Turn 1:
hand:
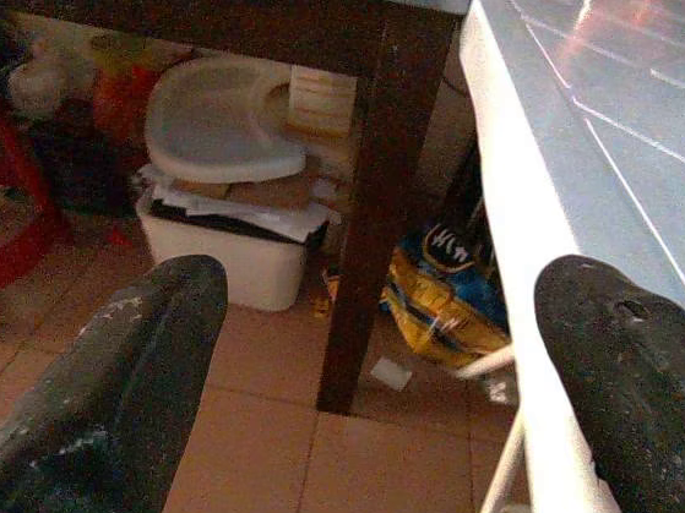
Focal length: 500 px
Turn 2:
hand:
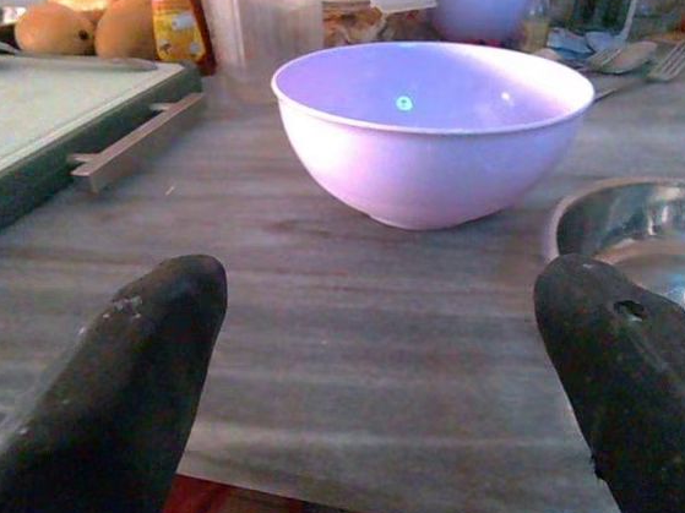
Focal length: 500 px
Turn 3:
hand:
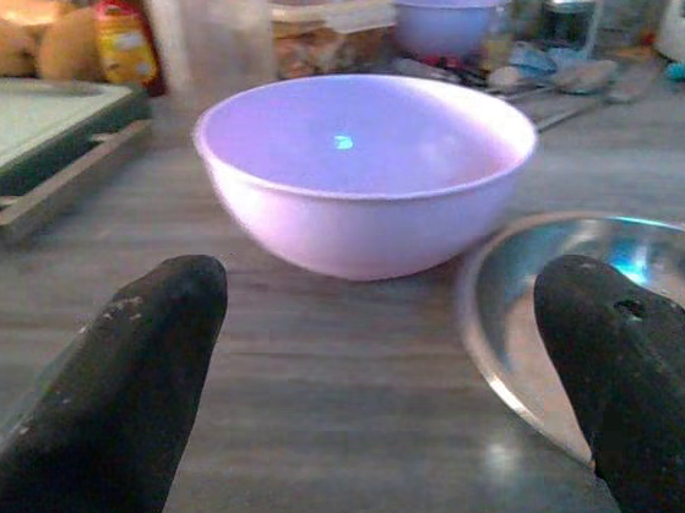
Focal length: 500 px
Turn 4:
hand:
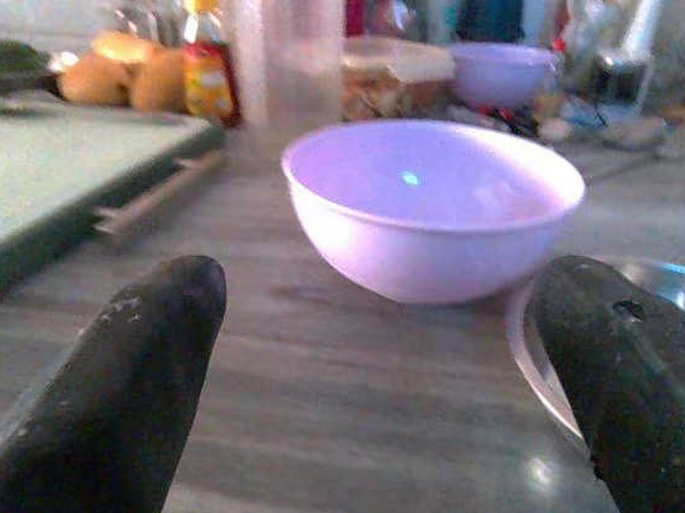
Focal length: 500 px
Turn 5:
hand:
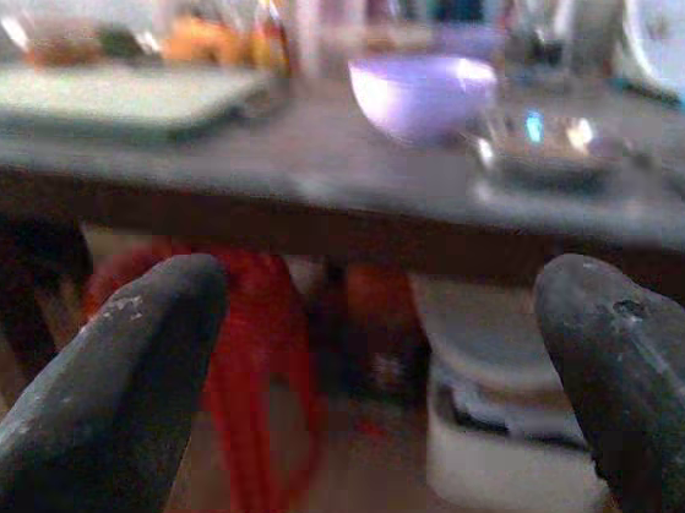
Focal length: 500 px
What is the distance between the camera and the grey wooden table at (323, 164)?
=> 43.4 centimetres.
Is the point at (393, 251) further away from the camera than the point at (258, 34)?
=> nope
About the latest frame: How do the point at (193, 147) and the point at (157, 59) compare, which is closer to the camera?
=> That would be the point at (193, 147).
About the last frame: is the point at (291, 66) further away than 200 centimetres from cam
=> nope
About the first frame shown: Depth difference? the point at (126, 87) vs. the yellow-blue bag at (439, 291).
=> Looks like 15.3 centimetres.
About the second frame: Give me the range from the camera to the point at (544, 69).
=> Close to 23.9 centimetres.
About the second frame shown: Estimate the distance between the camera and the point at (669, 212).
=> 20.3 centimetres from the camera.
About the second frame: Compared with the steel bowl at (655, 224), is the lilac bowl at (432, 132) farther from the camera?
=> nope
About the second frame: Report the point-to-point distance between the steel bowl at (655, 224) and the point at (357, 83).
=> Close to 16.2 centimetres.
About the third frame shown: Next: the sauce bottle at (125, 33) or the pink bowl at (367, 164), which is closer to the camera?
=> The pink bowl is closer to the camera.
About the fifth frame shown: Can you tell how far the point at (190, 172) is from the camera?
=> About 41.6 centimetres.
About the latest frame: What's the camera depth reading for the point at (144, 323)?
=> Depth: 7.0 centimetres.
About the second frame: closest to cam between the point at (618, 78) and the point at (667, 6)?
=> The point at (618, 78) is nearer.
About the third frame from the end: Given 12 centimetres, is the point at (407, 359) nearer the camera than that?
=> nope
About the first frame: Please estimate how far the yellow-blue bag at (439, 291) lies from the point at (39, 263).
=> Straight line: 81.1 centimetres.
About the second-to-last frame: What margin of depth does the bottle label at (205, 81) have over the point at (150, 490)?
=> 39.5 centimetres farther.
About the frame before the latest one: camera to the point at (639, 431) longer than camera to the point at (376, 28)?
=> nope
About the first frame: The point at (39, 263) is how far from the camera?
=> It's roughly 101.7 centimetres from the lens.
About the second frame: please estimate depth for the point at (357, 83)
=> 26.8 centimetres from the camera.
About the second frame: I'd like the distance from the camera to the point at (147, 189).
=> I'd estimate 26.8 centimetres.
